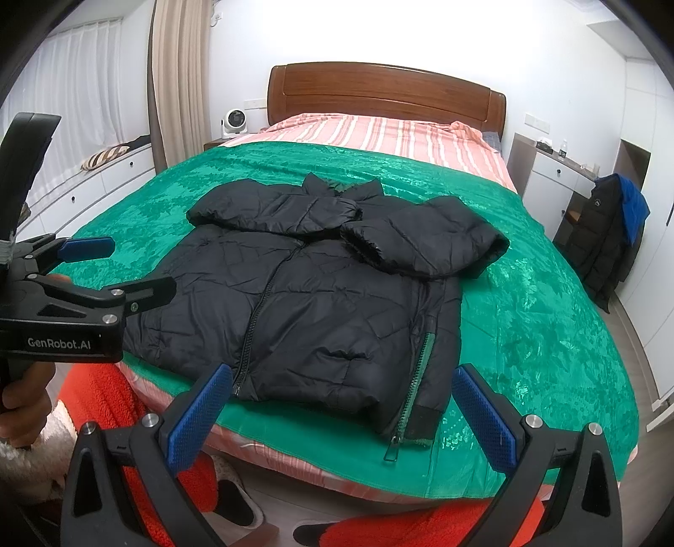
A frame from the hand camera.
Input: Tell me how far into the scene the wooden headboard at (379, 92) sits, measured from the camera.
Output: 156.9cm
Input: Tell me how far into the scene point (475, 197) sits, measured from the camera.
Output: 82.1cm
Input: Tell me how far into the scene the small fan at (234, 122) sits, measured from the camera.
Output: 188.4cm
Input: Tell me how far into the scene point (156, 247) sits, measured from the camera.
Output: 48.0cm
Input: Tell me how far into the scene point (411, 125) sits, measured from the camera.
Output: 151.2cm
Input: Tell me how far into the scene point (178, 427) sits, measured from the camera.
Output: 6.7cm
